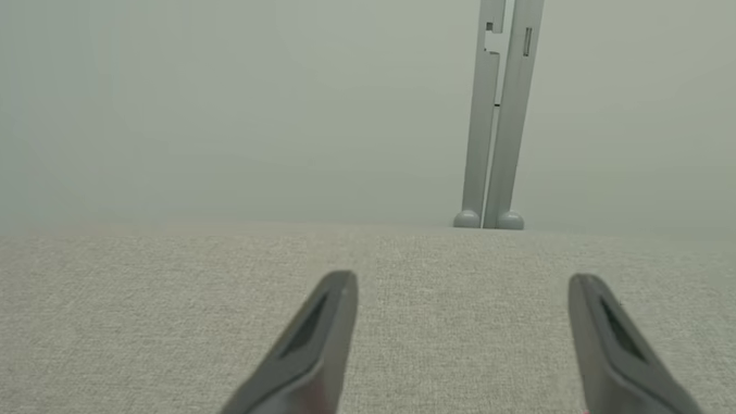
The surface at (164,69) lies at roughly 29 in from the camera.
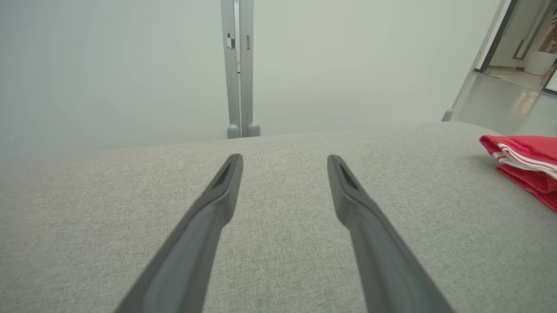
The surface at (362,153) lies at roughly 14 in from the camera.
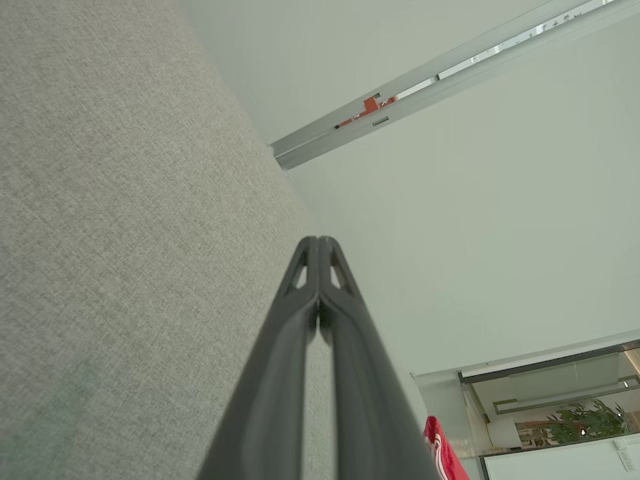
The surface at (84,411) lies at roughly 5 in from the camera.
